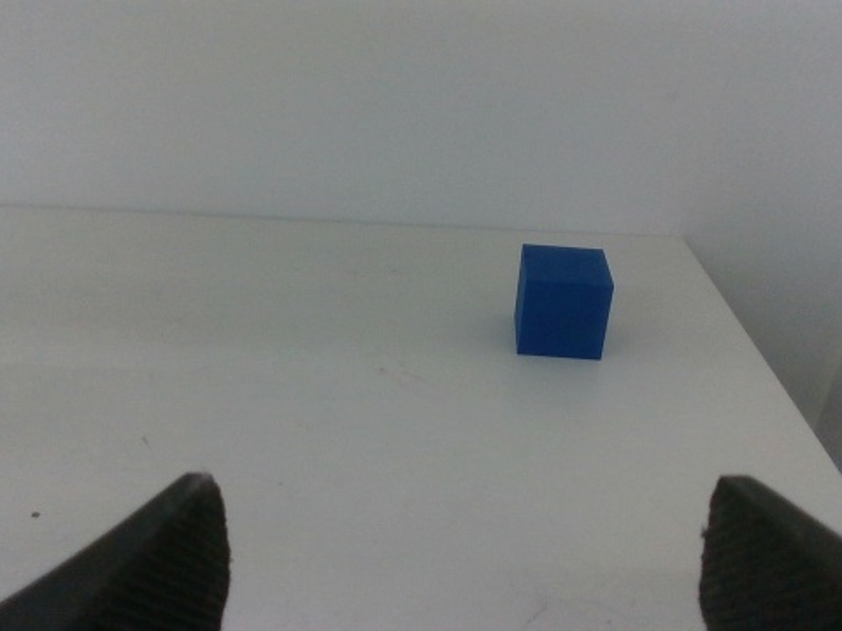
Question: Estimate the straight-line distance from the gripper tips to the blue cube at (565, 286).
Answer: Something like 13.4 inches.

